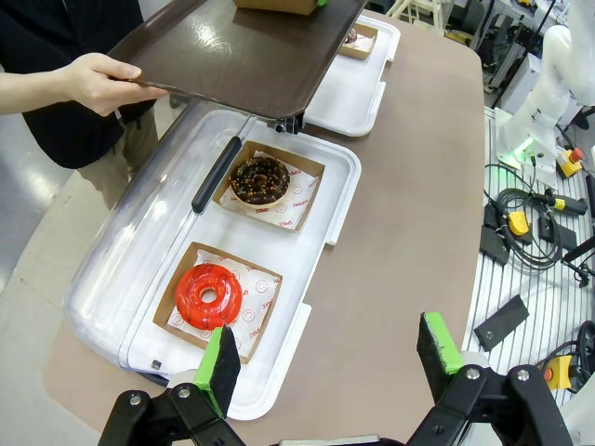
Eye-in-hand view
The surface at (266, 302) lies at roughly 470 millimetres from the camera.
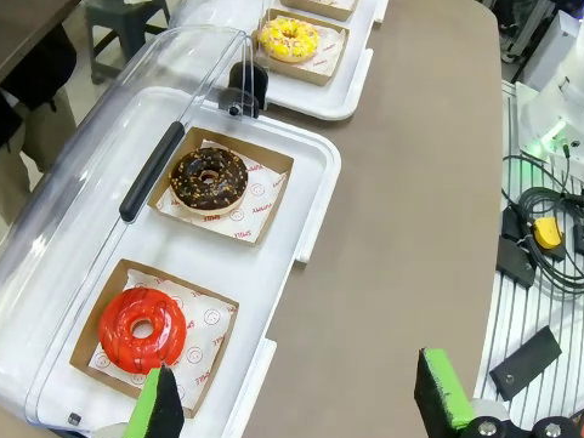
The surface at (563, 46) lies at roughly 1488 millimetres from the camera.
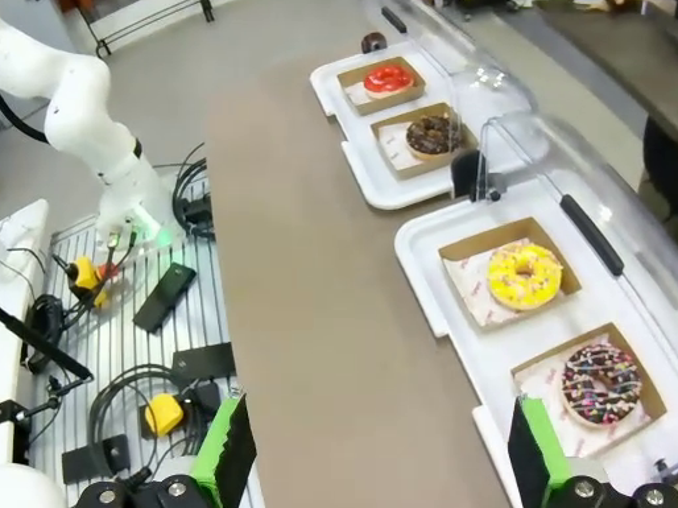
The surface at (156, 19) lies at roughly 3742 millimetres from the camera.
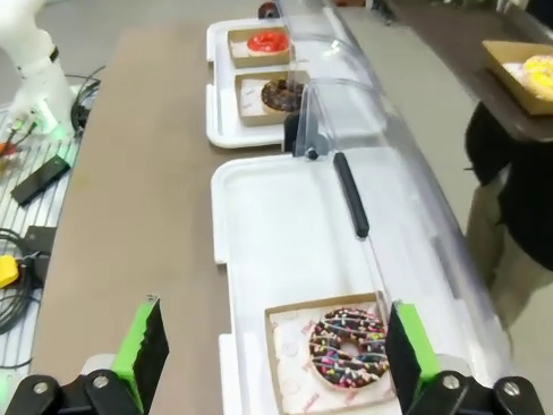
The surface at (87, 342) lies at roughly 464 millimetres from the camera.
